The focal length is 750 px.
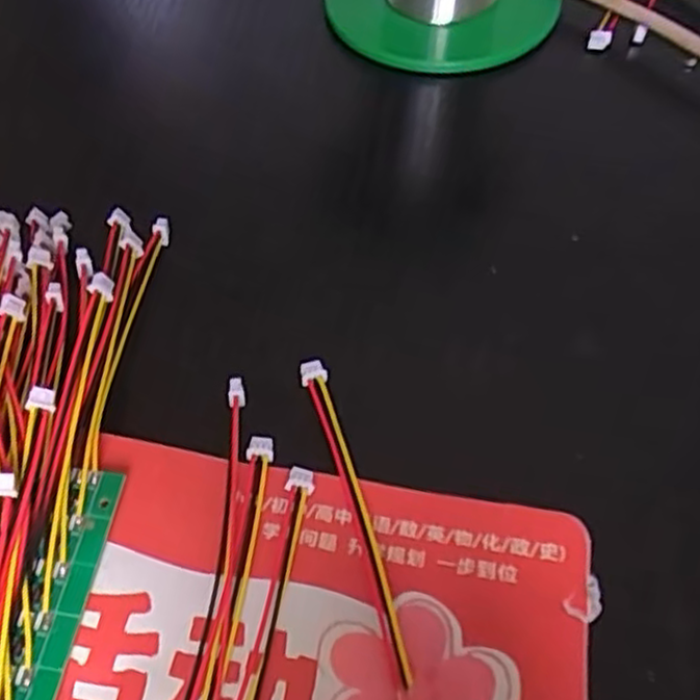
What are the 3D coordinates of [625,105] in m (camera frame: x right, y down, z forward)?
(0.078, -0.067, 0.240)

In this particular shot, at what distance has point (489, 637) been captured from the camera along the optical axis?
13.3 cm

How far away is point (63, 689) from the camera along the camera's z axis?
0.121m

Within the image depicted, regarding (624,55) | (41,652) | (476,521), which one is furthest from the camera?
(624,55)

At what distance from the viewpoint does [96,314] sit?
0.525 ft

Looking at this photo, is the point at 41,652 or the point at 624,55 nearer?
the point at 41,652

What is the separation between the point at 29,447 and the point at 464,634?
3.58 inches

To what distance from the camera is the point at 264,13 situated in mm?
259

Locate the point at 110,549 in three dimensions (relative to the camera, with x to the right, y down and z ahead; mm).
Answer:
(-47, 39, 137)

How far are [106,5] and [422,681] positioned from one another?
0.876ft

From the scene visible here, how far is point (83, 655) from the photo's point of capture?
0.411 feet

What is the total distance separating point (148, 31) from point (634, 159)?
0.177 m

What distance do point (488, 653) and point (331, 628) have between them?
29mm

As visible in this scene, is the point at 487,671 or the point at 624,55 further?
the point at 624,55

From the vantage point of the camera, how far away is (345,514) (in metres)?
0.147

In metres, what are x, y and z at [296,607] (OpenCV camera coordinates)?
(-0.010, 0.049, 0.135)

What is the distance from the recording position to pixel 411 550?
0.143 meters

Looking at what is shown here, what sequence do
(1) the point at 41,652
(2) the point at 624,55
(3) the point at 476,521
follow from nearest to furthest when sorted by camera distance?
(1) the point at 41,652, (3) the point at 476,521, (2) the point at 624,55

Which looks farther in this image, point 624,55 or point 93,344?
point 624,55

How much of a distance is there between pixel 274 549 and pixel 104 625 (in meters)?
0.035

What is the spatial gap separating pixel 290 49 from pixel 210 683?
20.0cm

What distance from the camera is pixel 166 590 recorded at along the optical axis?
0.135m

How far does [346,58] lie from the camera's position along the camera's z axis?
9.44 inches
